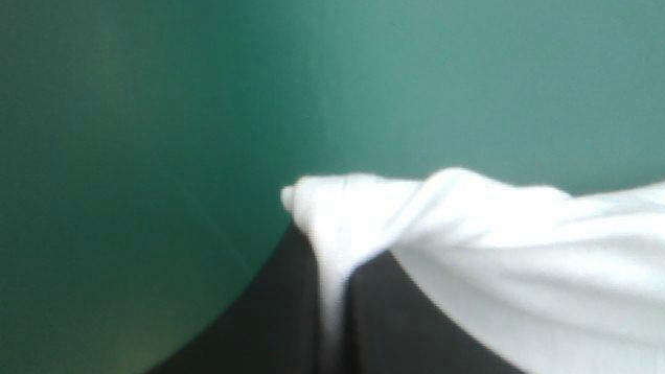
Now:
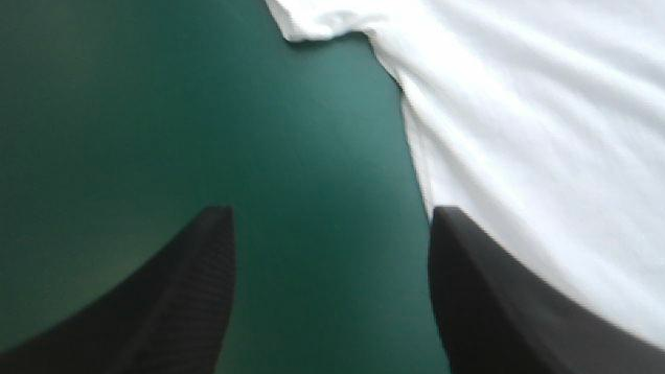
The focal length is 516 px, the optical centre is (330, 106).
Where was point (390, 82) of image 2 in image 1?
out of view
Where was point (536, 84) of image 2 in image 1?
out of view
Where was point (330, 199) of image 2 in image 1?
out of view
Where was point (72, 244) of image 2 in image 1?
out of view
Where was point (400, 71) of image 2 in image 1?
out of view
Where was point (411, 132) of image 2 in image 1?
out of view
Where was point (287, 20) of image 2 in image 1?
out of view
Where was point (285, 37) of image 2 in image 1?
out of view
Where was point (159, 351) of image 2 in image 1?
on the gripper
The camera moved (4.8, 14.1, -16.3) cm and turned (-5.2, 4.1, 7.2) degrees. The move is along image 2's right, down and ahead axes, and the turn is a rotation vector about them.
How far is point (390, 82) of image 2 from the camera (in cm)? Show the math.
In image 1: out of view, so can't triangulate
Estimated depth ~ 34.7 cm
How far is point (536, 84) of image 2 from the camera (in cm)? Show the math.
In image 1: out of view, so can't triangulate
Estimated depth ~ 33.9 cm
